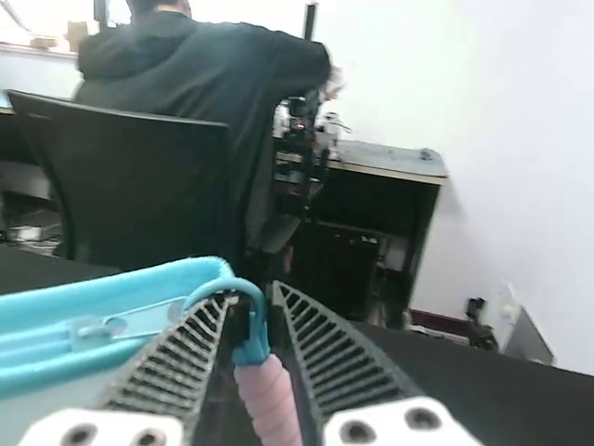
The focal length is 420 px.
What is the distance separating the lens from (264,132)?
88.9cm

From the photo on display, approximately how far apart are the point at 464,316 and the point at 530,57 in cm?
95.6

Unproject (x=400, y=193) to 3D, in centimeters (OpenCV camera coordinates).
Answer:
(41.8, -9.5, 161.3)

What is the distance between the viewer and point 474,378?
38.3cm

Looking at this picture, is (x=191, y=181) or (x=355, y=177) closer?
(x=191, y=181)

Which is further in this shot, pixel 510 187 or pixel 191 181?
pixel 510 187

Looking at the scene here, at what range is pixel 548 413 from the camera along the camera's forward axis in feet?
1.15

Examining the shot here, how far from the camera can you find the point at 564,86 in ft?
4.02

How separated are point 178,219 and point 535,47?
1.24 metres

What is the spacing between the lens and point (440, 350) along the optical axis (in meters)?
0.42

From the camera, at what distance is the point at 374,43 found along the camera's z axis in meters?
1.70

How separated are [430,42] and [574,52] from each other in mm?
535

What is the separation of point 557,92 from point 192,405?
1.48 metres

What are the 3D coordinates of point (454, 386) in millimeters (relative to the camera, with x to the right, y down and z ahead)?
(144, 148, 374)

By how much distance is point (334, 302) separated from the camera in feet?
5.63

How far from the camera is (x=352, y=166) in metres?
1.48

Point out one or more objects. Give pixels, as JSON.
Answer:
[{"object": "blue pull cord", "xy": [261, 334]}]

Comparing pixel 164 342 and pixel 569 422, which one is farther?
pixel 569 422
